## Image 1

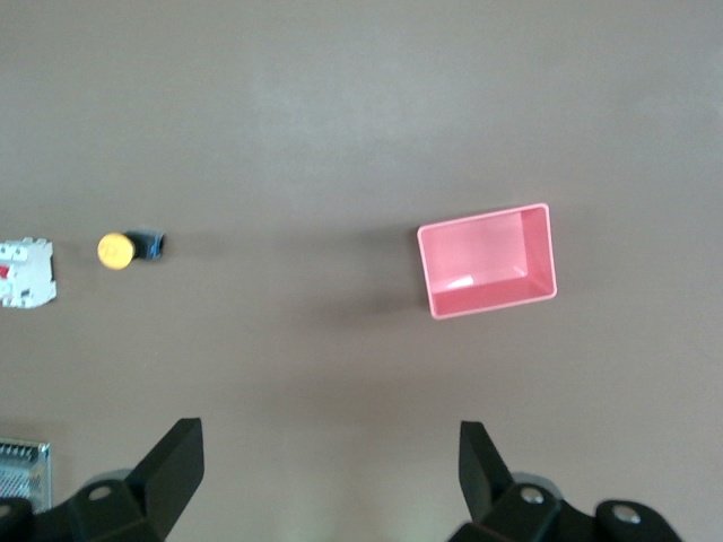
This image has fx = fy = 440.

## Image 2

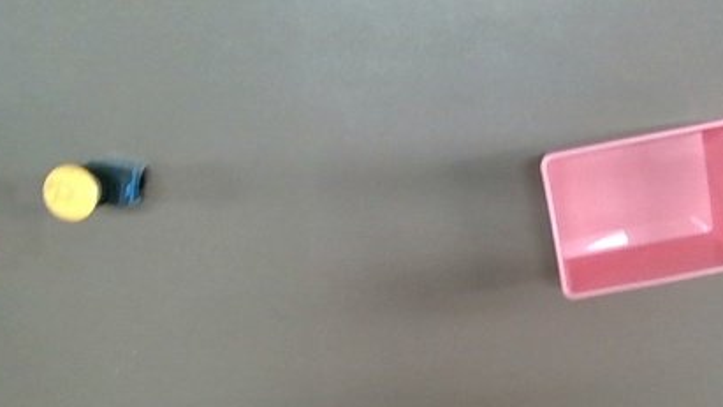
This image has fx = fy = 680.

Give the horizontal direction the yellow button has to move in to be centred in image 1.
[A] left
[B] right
[B] right
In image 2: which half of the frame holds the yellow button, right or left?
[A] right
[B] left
[B] left
